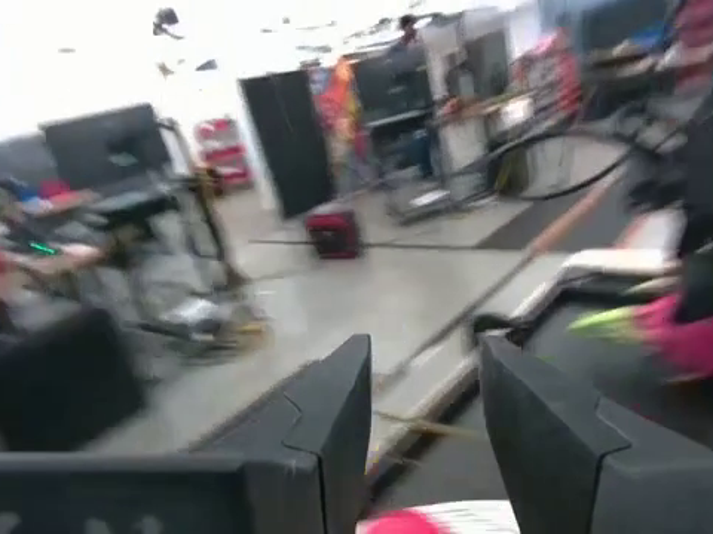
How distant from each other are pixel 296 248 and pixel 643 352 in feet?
13.26

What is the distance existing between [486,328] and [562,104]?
4.89m

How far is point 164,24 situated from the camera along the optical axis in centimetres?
419.2

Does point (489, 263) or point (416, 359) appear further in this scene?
point (489, 263)

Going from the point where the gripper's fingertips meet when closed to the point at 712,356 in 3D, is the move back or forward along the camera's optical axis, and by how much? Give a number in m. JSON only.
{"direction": "forward", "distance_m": 0.327}

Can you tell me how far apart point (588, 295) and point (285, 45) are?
468.1 centimetres

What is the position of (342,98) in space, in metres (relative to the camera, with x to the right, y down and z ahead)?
(-0.131, -1.641, 4.709)

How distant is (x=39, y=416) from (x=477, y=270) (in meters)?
2.34

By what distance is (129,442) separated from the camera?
86.50 inches

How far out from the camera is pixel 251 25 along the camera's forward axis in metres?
4.54

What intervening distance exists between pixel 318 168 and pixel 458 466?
4.42 metres

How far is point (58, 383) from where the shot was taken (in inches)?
85.10

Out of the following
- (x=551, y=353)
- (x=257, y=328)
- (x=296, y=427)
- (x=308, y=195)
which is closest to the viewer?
(x=296, y=427)

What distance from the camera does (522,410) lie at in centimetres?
7.9

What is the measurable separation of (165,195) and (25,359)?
1242mm

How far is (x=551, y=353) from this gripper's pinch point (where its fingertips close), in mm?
520

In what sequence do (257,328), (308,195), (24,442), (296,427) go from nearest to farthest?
1. (296,427)
2. (24,442)
3. (257,328)
4. (308,195)

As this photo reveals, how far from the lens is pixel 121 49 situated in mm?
4045

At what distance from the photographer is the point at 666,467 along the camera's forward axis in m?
0.04

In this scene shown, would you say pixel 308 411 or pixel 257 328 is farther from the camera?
pixel 257 328

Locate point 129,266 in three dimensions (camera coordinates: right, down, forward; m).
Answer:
(-1.386, -0.004, 3.023)

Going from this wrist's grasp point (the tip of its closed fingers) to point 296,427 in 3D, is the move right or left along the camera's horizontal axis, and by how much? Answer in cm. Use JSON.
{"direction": "left", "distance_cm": 2.4}

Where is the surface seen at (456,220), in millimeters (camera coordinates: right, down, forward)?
(846, -392, 4011)

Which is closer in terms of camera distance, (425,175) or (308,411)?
(308,411)

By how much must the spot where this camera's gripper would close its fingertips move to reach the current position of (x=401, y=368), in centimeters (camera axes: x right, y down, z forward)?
(18.9, 43.6, 203.7)

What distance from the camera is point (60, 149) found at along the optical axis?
268.7 cm

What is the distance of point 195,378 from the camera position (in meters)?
2.63
